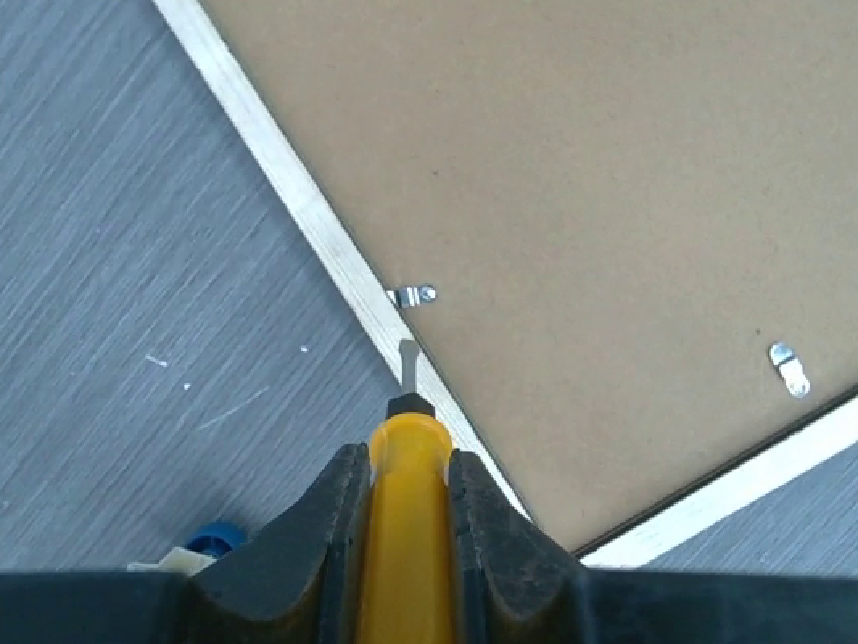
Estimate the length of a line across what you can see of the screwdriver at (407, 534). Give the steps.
Physical span ≈ 1.1 cm
Edge pixels: (367, 534), (449, 534)
Span in pixels = 449 − 367 = 82 px
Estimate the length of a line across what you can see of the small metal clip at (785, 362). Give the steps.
Physical span ≈ 2.4 cm
Edge pixels: (774, 342), (805, 395)
Span in pixels = √((805 − 774)² + (395 − 342)²) = 61 px
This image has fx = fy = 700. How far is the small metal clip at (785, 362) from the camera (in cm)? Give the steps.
Distance from the camera = focal length × physical span ÷ span in pixels = 700 × 2.4 ÷ 61 = 27.5 cm
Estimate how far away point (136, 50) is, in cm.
29.9
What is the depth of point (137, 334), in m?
0.308
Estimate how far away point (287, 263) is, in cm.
29.9
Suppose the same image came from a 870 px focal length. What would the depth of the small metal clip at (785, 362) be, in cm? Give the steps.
Distance from the camera = focal length × physical span ÷ span in pixels = 870 × 2.4 ÷ 61 = 34.2 cm
